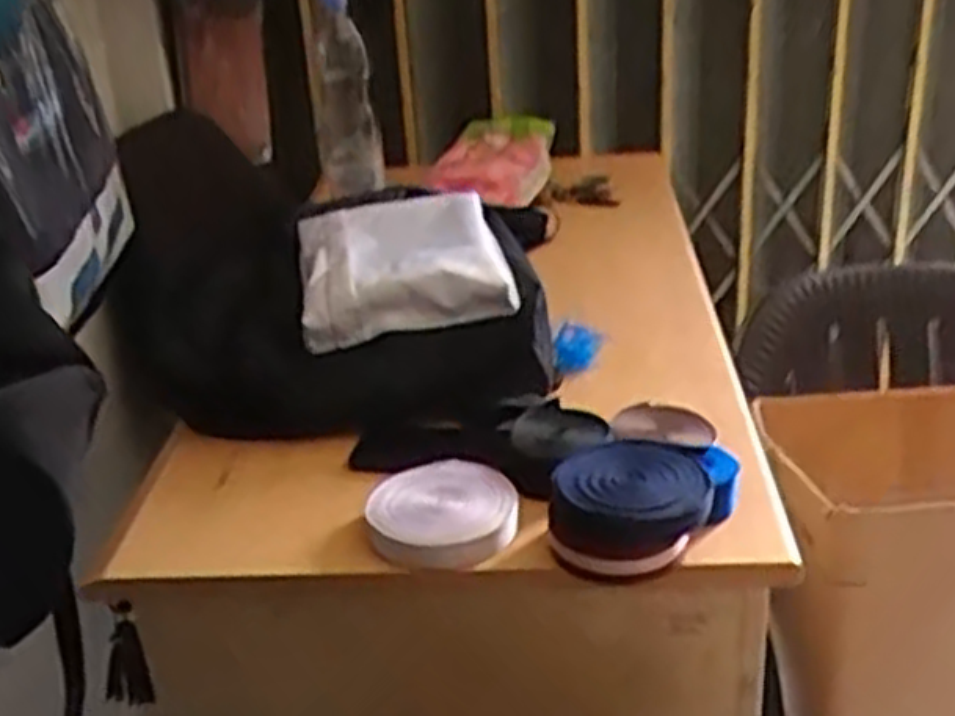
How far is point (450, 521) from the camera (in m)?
0.944
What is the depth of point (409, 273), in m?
1.173
